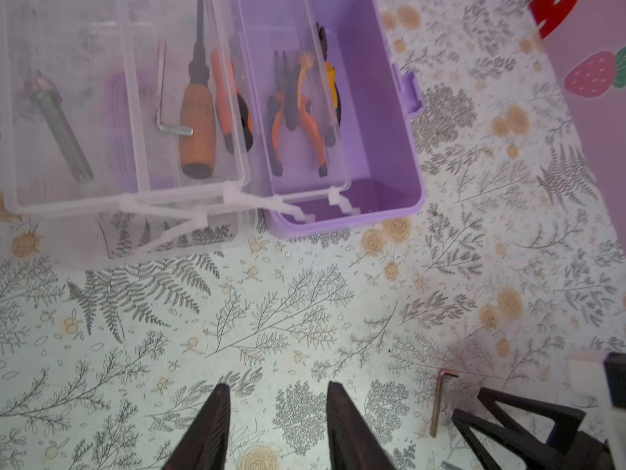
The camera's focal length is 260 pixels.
Prompt: Guess how far the point at 157,369 is from the lens. Measure in mm. Answer in JSON.
Response: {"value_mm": 225}

Prompt: Is the point at 276,216 further away from the camera than the orange-handled screwdriver at 198,122? Answer in JSON.
Response: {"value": true}

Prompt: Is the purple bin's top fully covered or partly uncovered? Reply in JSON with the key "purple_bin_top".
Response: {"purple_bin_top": "partly uncovered"}

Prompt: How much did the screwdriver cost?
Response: I can't tell what the screwdriver cost from a photo.

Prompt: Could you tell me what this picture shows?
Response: A toolbox with clear and purple sections holding hand tools sits on a surface with a botanical pattern, with dark gripper fingers at the bottom edge.

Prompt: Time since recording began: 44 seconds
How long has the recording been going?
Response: It has been going for 44 seconds.

